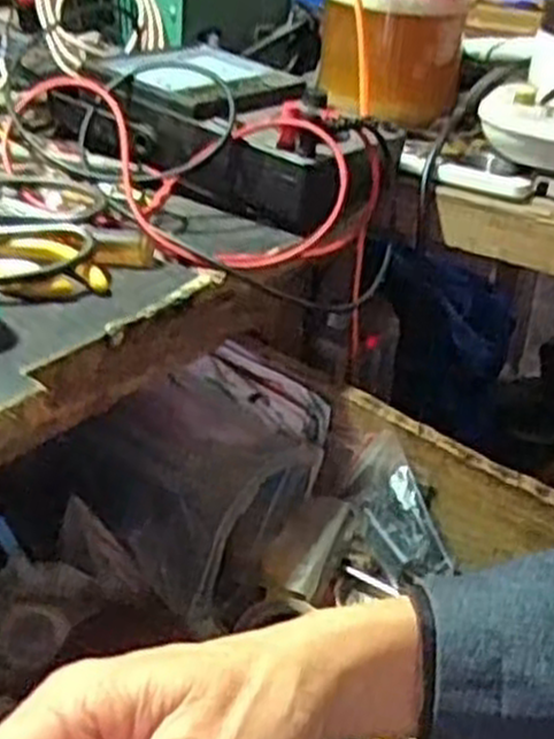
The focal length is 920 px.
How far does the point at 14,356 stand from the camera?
395 millimetres

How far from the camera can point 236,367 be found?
0.573 m

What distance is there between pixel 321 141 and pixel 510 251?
14.1cm

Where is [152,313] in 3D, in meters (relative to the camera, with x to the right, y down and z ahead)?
(-0.058, -0.024, 0.441)

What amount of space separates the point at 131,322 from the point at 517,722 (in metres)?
0.244

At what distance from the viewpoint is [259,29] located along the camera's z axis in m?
0.729

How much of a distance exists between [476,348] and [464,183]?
331 millimetres

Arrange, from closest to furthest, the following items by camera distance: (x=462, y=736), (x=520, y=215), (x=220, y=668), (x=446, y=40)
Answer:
1. (x=220, y=668)
2. (x=462, y=736)
3. (x=520, y=215)
4. (x=446, y=40)

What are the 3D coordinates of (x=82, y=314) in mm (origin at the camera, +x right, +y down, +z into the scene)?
(-87, -23, 429)

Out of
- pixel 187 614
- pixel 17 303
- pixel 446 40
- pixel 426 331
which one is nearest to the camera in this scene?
pixel 17 303

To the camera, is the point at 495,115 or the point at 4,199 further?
the point at 495,115

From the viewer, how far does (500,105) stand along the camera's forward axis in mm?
598

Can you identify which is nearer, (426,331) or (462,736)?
(462,736)

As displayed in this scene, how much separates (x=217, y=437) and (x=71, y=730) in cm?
29.7

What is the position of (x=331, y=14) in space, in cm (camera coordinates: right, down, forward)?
(3.7, -22.8, 65.9)

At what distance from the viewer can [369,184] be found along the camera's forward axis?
1.824ft

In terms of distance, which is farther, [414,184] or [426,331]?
[426,331]

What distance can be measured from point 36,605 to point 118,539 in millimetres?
63

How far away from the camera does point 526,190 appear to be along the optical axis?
1.887ft

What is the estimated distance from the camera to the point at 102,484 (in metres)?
0.513

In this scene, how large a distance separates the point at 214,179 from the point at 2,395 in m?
0.221

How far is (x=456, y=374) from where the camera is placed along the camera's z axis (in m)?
0.898

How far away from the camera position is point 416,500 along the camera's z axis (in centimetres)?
50.7
